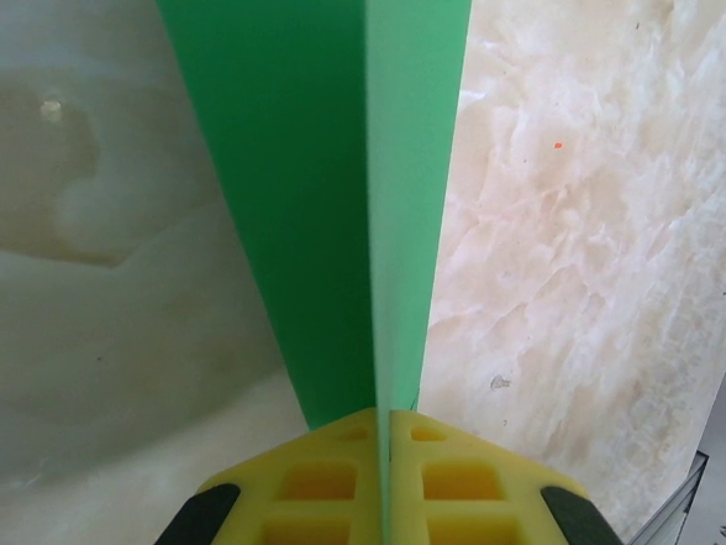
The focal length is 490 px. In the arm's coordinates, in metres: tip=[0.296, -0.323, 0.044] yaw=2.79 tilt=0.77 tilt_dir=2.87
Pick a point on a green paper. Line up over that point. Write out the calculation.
Green paper: pixel (264, 29)
Where the gripper would land: (308, 371)
Error right in the image ≈ -0.004 m
Error up in the image ≈ 0.072 m
Image right, in the arm's axes = (cos(yaw), sin(yaw)) = (cos(2.79), sin(2.79)) = (-0.939, 0.344)
Image up, in the arm's axes = (-sin(yaw), cos(yaw)) = (-0.344, -0.939)
Move = error right × image right + error up × image up = -0.004 × (-0.939, 0.344) + 0.072 × (-0.344, -0.939) = (-0.021, -0.069) m
New position = tip + move = (0.296, -0.323) + (-0.021, -0.069) = (0.275, -0.392) m
Distance to move = √((-0.021)² + (-0.069)²) = 0.072 m
Already lined up (within 0.02 m)? 0.072 ≥ 0.02, so no
